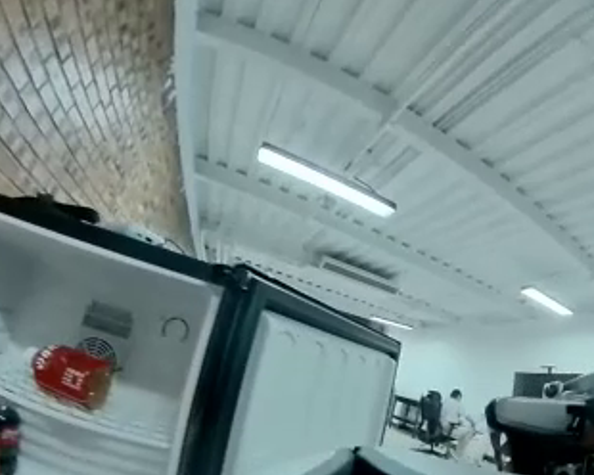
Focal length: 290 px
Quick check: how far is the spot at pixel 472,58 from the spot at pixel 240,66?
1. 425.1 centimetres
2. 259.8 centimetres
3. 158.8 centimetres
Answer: 3. 158.8 centimetres
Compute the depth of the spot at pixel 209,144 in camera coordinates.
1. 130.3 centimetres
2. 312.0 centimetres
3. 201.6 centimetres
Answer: 2. 312.0 centimetres
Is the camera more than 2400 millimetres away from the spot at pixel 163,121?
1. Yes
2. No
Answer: 2. No
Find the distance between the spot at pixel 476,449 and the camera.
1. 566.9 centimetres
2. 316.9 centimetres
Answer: 2. 316.9 centimetres
